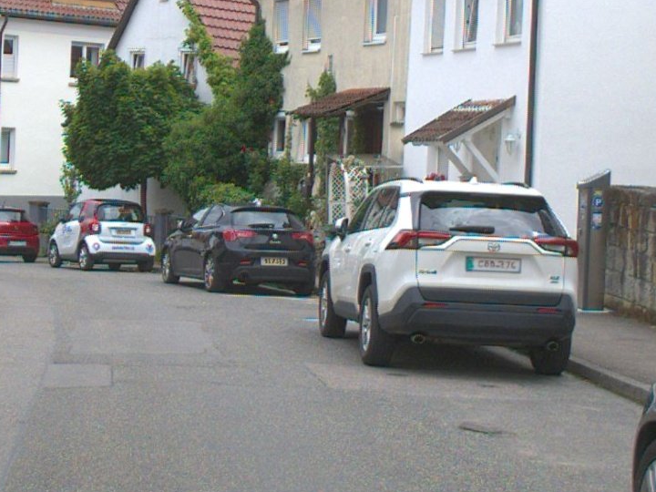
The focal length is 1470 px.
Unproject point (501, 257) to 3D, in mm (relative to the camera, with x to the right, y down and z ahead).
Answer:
(1485, 88, 12902)

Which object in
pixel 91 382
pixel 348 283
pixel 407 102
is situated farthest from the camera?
pixel 407 102

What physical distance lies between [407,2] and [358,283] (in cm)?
1579

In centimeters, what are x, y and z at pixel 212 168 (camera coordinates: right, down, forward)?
(-273, -176, 3467)

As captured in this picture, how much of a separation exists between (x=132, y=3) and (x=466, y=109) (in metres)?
18.3

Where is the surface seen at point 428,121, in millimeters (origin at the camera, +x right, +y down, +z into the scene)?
(1910, -2283, 28448)

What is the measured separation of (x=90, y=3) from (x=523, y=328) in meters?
38.7

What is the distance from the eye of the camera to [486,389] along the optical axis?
39.8 ft

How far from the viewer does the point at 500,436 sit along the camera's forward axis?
9.75m

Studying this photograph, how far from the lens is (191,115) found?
125ft

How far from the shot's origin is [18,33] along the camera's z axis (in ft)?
154

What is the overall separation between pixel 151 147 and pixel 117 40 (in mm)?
6017

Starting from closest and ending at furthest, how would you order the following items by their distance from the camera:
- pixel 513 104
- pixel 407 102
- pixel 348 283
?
1. pixel 348 283
2. pixel 513 104
3. pixel 407 102

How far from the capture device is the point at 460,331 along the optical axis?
504 inches

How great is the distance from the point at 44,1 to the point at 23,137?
4.37 meters

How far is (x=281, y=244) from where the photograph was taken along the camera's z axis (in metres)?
23.8

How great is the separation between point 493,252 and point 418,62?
1643 centimetres

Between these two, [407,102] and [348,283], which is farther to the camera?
[407,102]

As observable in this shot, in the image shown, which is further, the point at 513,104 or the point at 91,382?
the point at 513,104

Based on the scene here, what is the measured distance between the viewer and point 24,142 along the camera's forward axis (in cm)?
4733

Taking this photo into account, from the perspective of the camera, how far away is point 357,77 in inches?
1230

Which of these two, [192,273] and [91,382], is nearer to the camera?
[91,382]

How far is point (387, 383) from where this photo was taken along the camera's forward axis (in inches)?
479
